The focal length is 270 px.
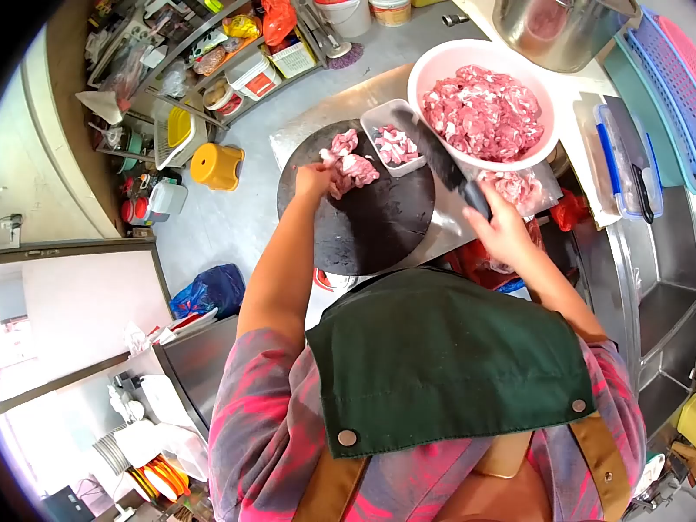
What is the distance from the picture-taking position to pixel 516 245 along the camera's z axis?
29.0cm

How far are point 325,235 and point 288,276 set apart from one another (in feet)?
0.80

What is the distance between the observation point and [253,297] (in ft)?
1.08

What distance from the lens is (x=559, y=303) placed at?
268 mm

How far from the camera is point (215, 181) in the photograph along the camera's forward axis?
55.76 inches

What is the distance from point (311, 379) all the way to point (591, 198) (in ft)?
2.09

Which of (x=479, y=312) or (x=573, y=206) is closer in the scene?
(x=479, y=312)

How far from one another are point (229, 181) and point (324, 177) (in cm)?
124.9

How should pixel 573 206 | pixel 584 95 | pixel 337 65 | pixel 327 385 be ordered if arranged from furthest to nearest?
1. pixel 337 65
2. pixel 573 206
3. pixel 584 95
4. pixel 327 385

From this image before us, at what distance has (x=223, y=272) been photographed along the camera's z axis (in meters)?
1.41

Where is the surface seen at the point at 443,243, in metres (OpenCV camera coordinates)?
(0.209, -0.038, 0.565)

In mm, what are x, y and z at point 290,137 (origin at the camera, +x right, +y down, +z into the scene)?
(-153, -313, 624)

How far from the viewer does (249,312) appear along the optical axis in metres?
0.32

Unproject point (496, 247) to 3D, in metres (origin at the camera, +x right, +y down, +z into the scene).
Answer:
(0.187, -0.018, 0.301)

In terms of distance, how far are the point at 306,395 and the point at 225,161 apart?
158.4 centimetres

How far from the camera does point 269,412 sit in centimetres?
18.9

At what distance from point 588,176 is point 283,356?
67.4 centimetres

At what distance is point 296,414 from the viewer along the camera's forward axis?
177mm

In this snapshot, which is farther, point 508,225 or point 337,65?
point 337,65

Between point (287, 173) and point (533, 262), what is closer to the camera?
point (533, 262)

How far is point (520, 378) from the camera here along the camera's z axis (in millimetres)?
165

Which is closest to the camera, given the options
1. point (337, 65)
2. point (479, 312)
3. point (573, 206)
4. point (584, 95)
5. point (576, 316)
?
point (479, 312)

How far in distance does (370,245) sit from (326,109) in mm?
374
